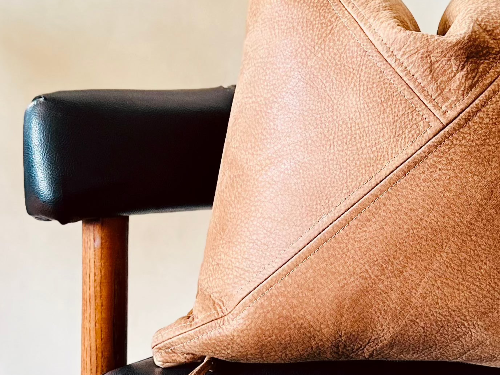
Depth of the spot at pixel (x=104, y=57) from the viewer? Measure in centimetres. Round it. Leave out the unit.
162
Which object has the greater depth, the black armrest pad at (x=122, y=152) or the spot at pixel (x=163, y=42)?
spot at pixel (x=163, y=42)
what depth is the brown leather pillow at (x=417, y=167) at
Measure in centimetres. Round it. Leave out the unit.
112
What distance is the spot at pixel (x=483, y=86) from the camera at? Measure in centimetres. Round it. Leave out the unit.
112
